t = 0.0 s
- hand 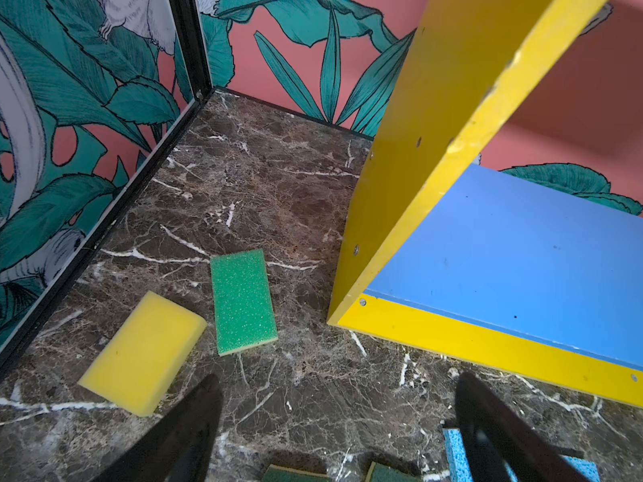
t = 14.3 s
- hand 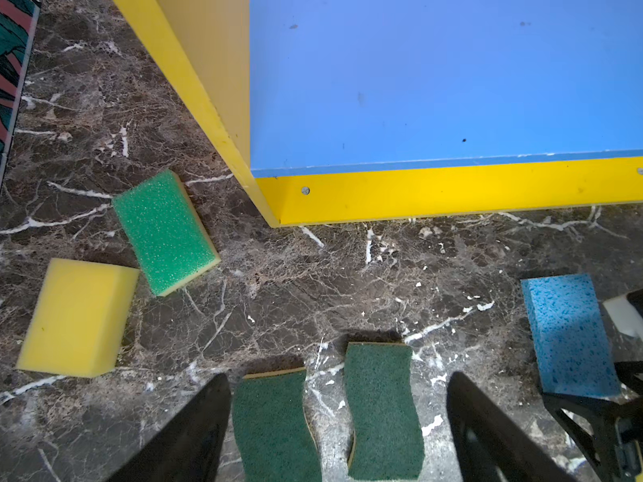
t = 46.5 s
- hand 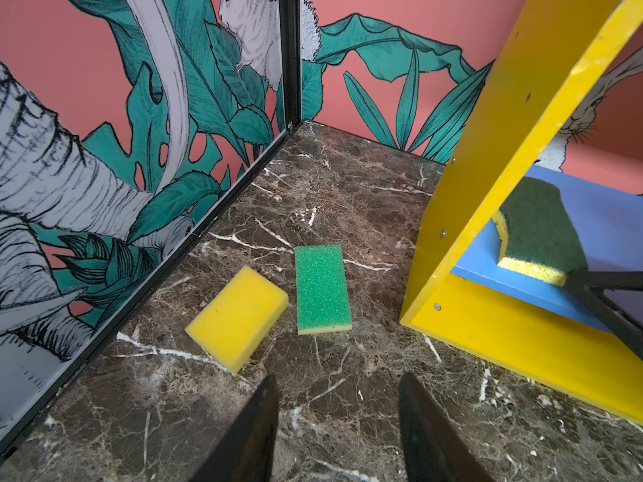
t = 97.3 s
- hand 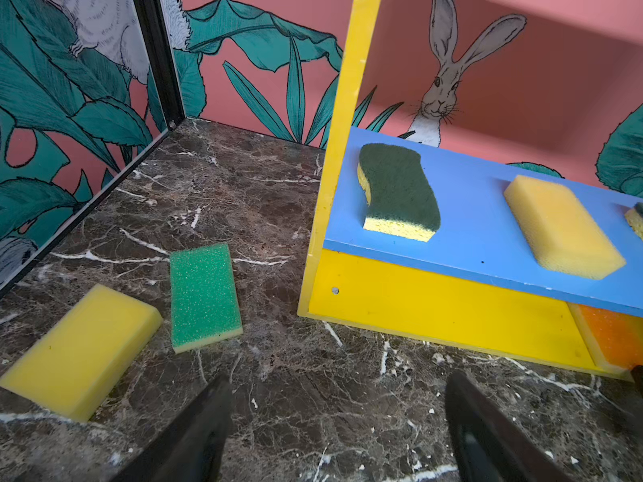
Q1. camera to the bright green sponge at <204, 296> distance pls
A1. 322mm.

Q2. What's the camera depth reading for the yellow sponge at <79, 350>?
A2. The yellow sponge at <79, 350> sits about 263mm away.

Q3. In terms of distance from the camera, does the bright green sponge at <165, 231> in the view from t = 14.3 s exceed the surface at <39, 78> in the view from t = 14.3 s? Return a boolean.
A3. False

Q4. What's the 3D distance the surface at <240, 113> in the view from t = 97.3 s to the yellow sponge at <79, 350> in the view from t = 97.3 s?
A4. Around 486mm, point to point.

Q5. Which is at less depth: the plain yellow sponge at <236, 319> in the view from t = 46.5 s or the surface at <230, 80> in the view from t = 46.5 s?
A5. That would be the plain yellow sponge at <236, 319> in the view from t = 46.5 s.

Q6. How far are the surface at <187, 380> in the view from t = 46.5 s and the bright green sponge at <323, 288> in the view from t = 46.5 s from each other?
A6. ~180mm

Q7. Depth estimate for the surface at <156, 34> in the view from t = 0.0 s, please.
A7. I'd say 442mm.

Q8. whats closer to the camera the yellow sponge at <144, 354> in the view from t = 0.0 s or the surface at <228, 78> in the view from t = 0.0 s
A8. The yellow sponge at <144, 354> in the view from t = 0.0 s is nearer the lens.

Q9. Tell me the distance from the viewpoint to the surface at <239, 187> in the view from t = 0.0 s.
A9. 448mm from the camera.

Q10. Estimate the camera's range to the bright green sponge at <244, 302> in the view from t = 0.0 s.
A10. Maybe 347mm.

